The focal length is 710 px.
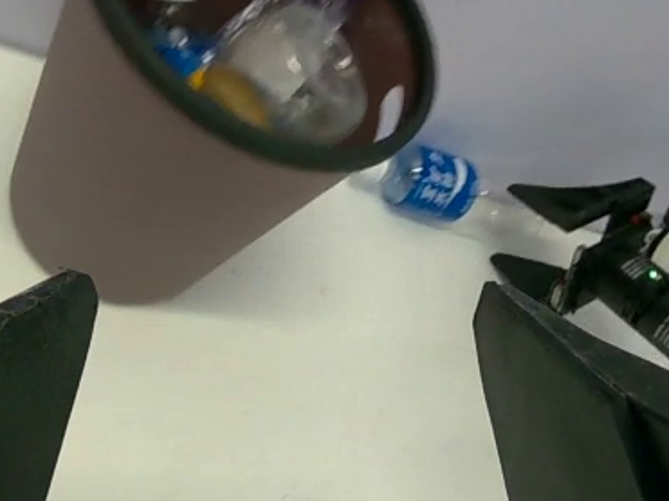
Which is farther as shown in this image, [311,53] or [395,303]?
[395,303]

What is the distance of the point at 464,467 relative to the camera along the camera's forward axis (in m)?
0.606

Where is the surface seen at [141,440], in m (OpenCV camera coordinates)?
(-0.126, 0.124, 0.463)

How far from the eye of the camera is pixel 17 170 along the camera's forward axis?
0.441 meters

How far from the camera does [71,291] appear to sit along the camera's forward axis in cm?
13.8

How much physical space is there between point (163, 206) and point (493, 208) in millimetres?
489

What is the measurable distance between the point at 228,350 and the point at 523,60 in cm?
33.2

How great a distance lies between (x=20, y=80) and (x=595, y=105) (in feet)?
1.595

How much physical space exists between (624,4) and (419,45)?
23.2 centimetres

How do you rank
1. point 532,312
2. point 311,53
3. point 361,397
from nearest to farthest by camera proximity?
1. point 532,312
2. point 311,53
3. point 361,397

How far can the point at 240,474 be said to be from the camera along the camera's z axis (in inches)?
19.39

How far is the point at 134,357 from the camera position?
48.2 cm

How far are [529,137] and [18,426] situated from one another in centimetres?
62.6

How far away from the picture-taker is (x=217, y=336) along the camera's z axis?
52.5 cm

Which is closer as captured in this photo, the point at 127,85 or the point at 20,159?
the point at 127,85

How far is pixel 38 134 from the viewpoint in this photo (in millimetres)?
383

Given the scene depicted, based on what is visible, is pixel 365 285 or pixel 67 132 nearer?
pixel 67 132

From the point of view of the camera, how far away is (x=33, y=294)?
128 millimetres

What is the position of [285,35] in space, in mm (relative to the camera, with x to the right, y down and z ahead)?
(-24, -106, 343)

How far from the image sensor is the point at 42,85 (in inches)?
14.62

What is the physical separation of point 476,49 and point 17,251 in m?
0.377

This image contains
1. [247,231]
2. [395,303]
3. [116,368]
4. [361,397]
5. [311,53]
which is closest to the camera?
[311,53]

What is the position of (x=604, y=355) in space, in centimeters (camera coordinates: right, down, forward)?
(3.8, 1.5, 10.3)
